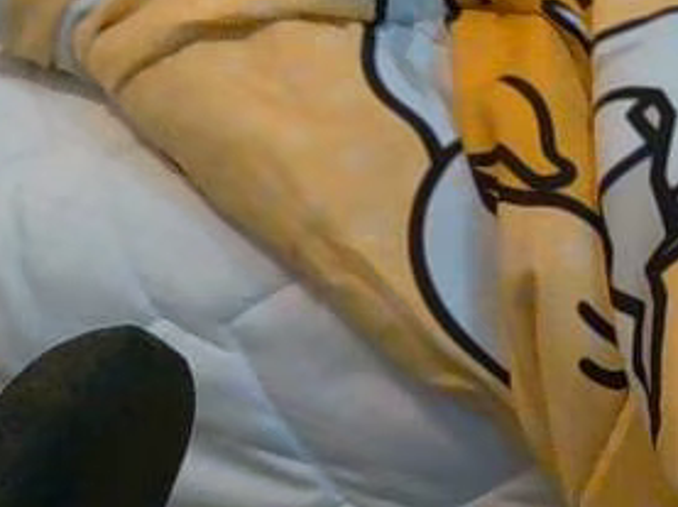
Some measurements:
From where the picture was taken, pixel [275, 280] is about 0.415m away.
Along the camera's viewing axis, pixel [346, 184] is 0.389m out.
The real-world distance between pixel [346, 184] and pixel [294, 248] is approximately 0.033m.
By my estimate, pixel [241, 476] is 0.428m from the camera.
Along the camera's viewing axis, pixel [50, 13] is 0.498m out.
The camera sees pixel [294, 248] at a depth of 0.398m.
